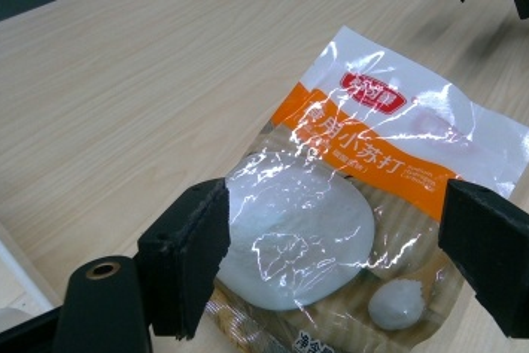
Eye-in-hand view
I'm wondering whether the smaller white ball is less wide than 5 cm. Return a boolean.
true

